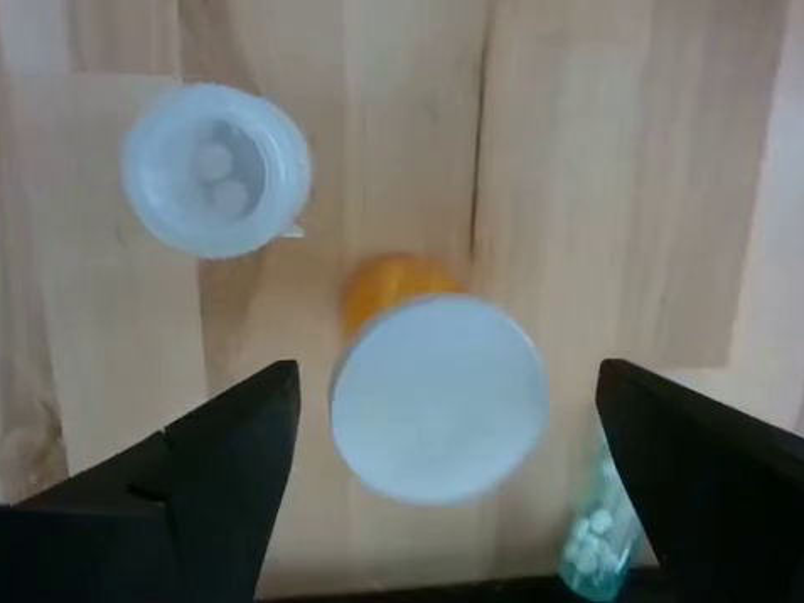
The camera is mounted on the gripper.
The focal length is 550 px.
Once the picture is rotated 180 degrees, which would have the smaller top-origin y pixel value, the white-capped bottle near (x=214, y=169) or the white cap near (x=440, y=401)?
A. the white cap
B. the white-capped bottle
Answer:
A
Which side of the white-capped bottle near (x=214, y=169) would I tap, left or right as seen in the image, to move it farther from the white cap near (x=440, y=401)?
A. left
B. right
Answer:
B
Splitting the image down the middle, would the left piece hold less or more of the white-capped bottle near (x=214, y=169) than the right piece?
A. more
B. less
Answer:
A
